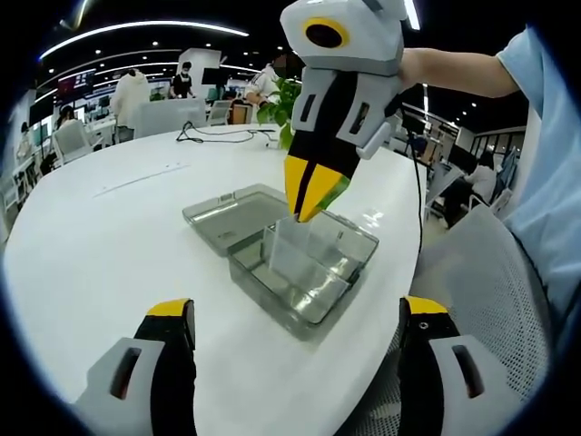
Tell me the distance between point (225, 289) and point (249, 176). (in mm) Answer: 316mm
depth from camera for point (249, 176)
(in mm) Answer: 450mm
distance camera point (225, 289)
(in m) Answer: 0.192m
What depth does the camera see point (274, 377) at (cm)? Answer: 12.2cm
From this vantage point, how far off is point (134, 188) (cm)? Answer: 31.4cm
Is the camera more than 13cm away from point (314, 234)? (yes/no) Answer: yes
